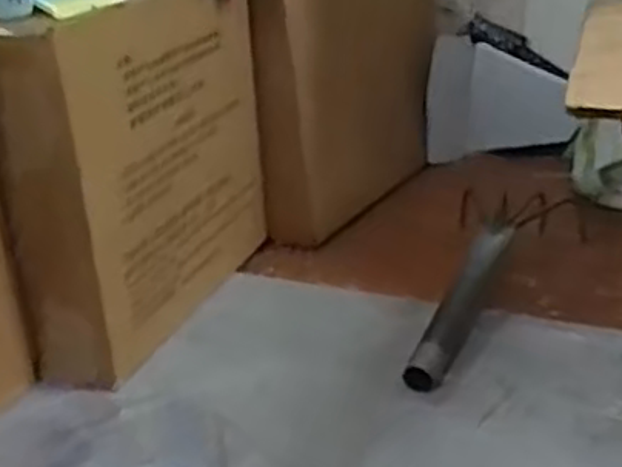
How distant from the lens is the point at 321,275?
90.8 centimetres

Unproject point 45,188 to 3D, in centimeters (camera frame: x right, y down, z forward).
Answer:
(-19.2, -3.2, 68.8)

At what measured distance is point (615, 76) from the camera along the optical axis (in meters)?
0.56

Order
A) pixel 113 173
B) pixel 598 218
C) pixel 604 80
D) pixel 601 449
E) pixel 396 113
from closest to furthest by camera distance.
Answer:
1. pixel 604 80
2. pixel 601 449
3. pixel 113 173
4. pixel 598 218
5. pixel 396 113

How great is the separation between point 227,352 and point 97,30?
0.837ft

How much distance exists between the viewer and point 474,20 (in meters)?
1.12

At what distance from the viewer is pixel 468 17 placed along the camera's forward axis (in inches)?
46.26

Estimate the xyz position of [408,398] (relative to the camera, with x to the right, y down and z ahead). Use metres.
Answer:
(0.069, 0.116, 0.681)

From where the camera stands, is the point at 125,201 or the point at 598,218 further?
the point at 598,218

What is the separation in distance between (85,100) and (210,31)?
0.618ft

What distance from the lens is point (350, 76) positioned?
966 mm

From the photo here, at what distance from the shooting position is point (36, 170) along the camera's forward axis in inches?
26.97

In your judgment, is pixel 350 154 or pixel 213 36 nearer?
pixel 213 36

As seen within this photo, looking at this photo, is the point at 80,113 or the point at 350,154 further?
the point at 350,154

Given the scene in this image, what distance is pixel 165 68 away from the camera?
0.74 metres

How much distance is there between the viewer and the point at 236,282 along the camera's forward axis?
84.5 cm

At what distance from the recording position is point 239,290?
824 mm

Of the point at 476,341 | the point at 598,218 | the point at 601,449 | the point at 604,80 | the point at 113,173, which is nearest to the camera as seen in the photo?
the point at 604,80

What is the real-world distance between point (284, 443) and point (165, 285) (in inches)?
8.30

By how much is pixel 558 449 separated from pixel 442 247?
34.4cm

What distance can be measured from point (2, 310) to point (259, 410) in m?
0.20

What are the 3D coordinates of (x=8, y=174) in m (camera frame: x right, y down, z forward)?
(-0.216, -0.042, 0.680)

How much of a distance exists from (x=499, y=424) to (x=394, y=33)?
20.47 inches
